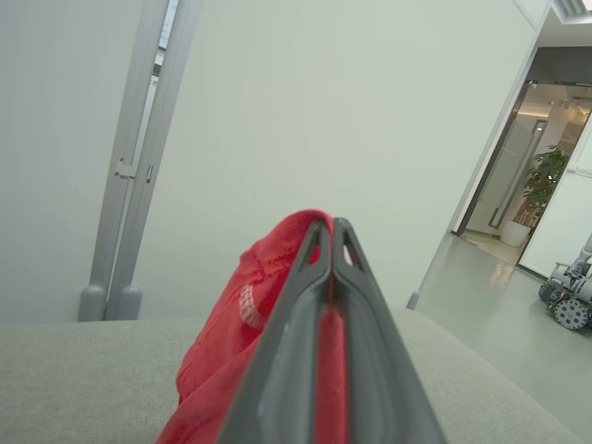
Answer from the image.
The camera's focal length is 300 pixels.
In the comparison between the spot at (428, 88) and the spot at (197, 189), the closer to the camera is the spot at (197, 189).
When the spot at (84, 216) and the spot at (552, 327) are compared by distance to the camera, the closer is the spot at (84, 216).
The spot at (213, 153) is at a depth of 627 millimeters.
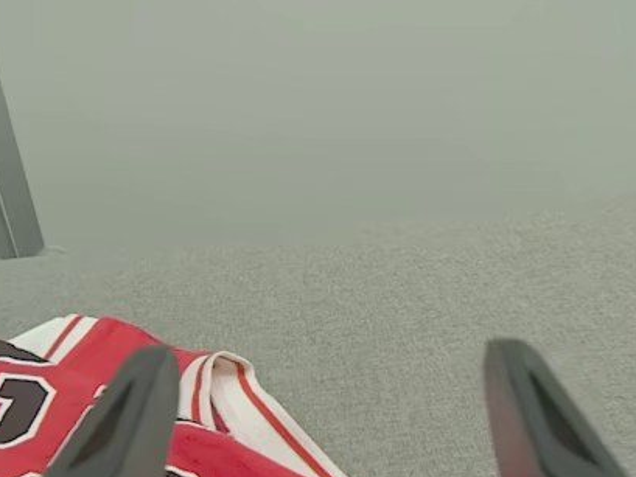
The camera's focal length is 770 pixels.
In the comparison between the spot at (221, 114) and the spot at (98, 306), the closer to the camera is the spot at (98, 306).
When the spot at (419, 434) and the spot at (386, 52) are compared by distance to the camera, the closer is the spot at (419, 434).
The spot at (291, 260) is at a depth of 448 millimeters.
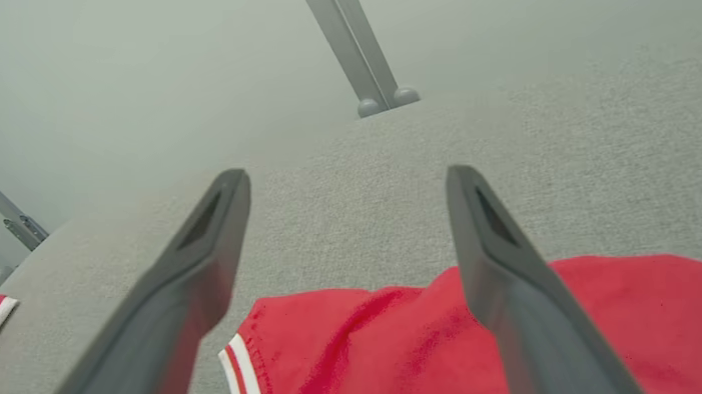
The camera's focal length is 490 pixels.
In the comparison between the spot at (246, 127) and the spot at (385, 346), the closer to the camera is the spot at (385, 346).
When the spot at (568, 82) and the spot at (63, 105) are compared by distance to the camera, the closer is the spot at (568, 82).
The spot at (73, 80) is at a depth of 916 millimeters.
